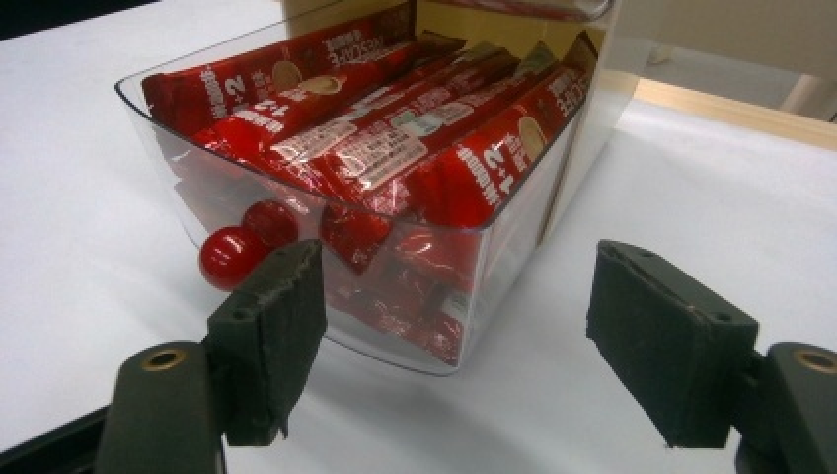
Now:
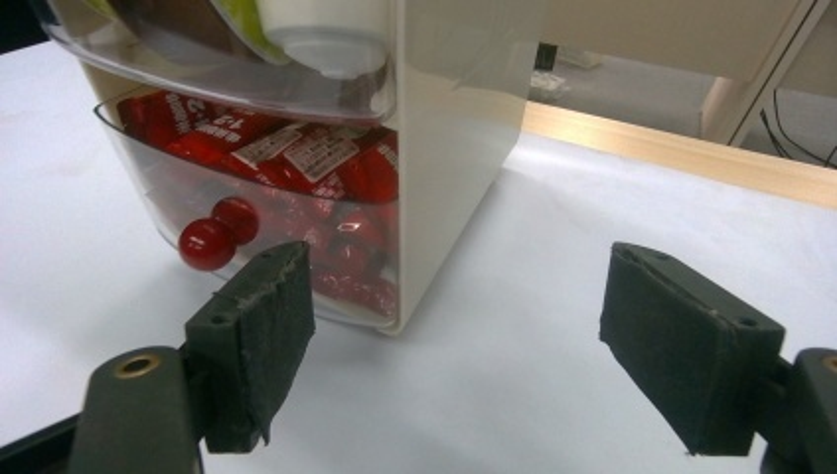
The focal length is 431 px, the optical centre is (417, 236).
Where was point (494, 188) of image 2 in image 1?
[606, 148]
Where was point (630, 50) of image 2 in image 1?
[708, 43]
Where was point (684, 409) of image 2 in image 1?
on the gripper
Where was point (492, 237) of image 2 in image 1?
[608, 186]
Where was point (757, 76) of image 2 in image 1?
out of view
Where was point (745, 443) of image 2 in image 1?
on the gripper
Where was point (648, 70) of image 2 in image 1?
[722, 67]
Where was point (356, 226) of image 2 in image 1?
moved
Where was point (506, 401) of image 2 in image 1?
hidden
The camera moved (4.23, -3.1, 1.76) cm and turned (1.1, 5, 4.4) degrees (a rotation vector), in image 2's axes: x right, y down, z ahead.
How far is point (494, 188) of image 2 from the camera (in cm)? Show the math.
In image 1: (606, 148)
Lens distortion: small
Without the rotation = (606, 148) rotated by (-1.1, -5, -4.4) degrees = (555, 147)
Parallax in x = 555 - 494 = 61 px
Pixels from centre = 555 - 417 = 138 px
Depth = (focal length · move right - pixels from centre · move ahead) / parallax = (431 · 4.23 - 138 · 1.76) / 61 = (1823.13 - 242.88) / 61 = 1580.25 / 61 = 25.9 cm
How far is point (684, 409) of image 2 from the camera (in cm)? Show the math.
In image 1: it moves with the camera, so can't triangulate
Estimated depth ≈ 7.4 cm
